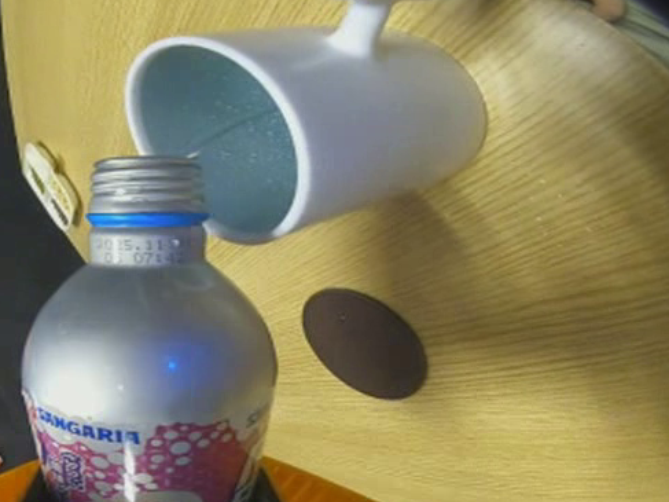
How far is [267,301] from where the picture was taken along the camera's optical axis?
0.846ft

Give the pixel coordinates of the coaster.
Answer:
(363, 343)

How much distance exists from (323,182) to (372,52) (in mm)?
42

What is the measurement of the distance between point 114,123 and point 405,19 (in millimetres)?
218

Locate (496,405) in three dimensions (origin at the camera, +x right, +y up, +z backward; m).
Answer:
(0.080, -0.071, -0.186)

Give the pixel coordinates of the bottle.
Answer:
(147, 399)

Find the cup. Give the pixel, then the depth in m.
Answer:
[304,134], 0.086 m

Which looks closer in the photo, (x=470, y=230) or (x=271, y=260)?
(x=470, y=230)

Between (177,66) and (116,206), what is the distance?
0.048m

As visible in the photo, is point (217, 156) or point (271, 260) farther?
point (271, 260)

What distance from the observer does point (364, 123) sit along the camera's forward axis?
0.098 m

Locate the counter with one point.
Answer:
(620, 345)

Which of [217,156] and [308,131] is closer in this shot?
[308,131]

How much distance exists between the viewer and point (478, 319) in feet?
0.577

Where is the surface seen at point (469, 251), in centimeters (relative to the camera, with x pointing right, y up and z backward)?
(5.2, 0.1, -16.5)

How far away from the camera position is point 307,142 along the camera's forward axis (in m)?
0.086

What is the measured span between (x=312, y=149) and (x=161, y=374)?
2.33 inches

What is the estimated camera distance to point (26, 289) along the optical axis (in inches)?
19.89

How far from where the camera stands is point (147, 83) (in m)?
0.104

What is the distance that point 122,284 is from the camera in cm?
8.6

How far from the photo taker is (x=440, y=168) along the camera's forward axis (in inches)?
5.24
